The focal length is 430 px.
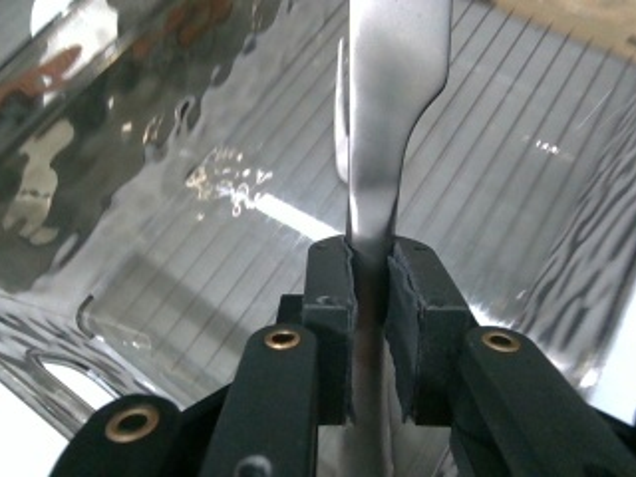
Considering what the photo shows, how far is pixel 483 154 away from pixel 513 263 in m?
0.051

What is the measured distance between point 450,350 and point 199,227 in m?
0.140

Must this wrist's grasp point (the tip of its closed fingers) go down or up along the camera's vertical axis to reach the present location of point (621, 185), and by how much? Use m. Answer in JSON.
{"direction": "up", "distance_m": 0.023}

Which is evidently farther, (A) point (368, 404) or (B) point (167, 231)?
(B) point (167, 231)

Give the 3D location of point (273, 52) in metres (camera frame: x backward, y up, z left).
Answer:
(-0.204, 0.088, 0.021)

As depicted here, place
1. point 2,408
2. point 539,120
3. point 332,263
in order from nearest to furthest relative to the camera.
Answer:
point 332,263, point 2,408, point 539,120

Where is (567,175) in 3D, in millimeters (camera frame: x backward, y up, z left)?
(-186, 27, -109)

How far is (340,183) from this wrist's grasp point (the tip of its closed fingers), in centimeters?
8.4

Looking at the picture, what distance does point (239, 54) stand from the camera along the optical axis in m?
0.190

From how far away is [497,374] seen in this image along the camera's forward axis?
6.1cm

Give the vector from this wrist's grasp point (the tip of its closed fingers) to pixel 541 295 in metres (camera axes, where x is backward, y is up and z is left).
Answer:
(-0.043, -0.014, -0.071)

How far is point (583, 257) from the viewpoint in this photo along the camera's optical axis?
13.3 cm

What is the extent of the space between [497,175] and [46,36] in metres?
0.176

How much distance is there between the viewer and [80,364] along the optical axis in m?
0.137

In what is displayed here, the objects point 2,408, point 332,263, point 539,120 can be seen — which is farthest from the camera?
point 539,120

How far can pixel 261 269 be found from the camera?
18.0 cm

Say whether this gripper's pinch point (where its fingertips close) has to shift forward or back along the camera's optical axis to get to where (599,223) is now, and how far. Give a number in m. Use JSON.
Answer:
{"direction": "forward", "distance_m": 0.023}

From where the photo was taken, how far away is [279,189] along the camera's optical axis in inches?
7.56

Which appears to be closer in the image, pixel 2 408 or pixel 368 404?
pixel 368 404

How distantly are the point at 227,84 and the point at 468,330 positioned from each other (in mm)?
160

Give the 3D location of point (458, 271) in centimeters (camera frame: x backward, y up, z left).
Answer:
(-17.5, -1.3, -5.7)

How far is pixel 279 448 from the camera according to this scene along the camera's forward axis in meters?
0.048

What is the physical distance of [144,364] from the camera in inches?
6.74

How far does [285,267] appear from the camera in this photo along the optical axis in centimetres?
18.0

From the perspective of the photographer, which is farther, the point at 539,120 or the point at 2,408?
the point at 539,120

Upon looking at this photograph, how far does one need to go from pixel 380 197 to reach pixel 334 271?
0.054 feet

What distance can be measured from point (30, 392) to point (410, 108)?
101 mm
